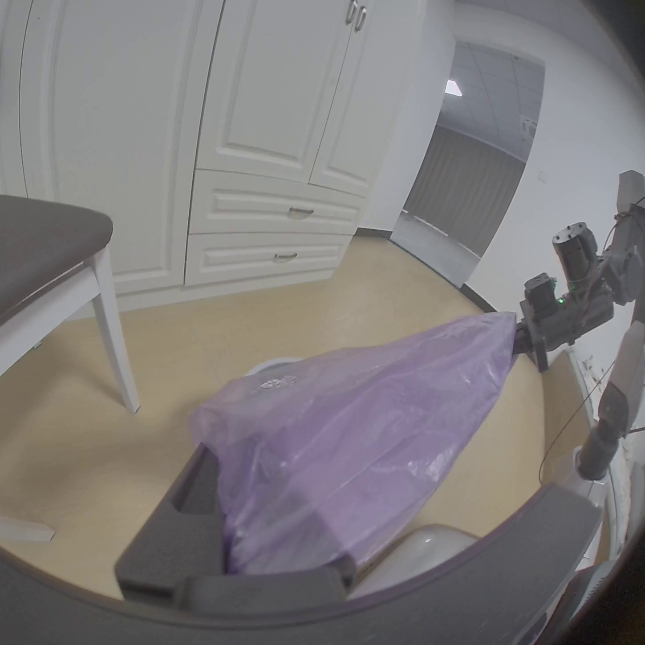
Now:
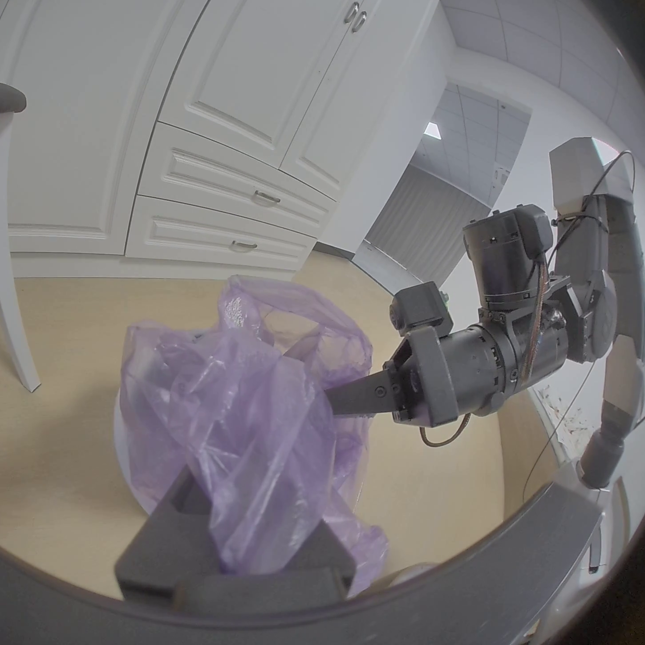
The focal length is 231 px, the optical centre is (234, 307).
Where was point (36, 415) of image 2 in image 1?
[142, 430]
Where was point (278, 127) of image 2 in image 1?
[302, 145]
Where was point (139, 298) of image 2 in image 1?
[202, 318]
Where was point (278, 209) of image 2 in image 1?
[313, 218]
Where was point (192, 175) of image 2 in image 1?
[233, 208]
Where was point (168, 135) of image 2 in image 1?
[207, 179]
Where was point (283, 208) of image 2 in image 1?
[317, 216]
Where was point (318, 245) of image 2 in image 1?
[356, 231]
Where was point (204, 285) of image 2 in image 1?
[254, 296]
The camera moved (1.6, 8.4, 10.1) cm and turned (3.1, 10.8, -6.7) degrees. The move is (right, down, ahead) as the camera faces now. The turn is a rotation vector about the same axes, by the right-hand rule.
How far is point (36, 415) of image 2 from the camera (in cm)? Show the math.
Same point in image 1: (142, 430)
Lens distortion: too large to triangulate
Depth by eye ≈ 29.0 cm
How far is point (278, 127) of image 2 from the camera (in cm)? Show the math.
Same point in image 1: (302, 145)
Lens distortion: too large to triangulate
Depth by eye ≈ 55.4 cm
